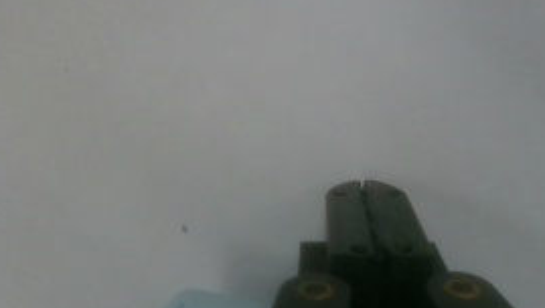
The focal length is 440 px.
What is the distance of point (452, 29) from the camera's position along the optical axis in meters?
0.12

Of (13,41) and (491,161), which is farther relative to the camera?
(13,41)

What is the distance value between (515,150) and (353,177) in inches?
1.64

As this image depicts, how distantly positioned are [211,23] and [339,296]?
0.307 feet

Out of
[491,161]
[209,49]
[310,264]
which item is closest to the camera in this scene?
[310,264]

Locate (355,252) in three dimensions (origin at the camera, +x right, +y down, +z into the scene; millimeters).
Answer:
(15, 17, 76)

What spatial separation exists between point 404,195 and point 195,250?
0.194 ft

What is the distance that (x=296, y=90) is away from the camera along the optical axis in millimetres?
124

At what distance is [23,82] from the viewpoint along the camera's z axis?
14.6 cm

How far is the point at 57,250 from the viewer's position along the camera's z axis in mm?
135

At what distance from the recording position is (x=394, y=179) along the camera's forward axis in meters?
0.11

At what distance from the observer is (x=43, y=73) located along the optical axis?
14.5 cm

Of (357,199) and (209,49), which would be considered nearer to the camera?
(357,199)

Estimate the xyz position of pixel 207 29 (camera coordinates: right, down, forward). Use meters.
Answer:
(-0.018, -0.036, 0.133)

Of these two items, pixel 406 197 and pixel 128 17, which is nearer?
pixel 406 197

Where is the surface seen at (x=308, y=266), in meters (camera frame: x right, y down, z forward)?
(0.007, 0.021, 0.083)

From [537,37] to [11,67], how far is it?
0.15 m

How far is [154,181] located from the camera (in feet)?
0.43

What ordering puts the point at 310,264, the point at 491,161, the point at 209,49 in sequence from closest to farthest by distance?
1. the point at 310,264
2. the point at 491,161
3. the point at 209,49

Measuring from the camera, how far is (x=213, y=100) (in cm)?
12.9

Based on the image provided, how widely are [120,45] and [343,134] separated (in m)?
0.07

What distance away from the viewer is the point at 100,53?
0.14 metres

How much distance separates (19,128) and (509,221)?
0.14m
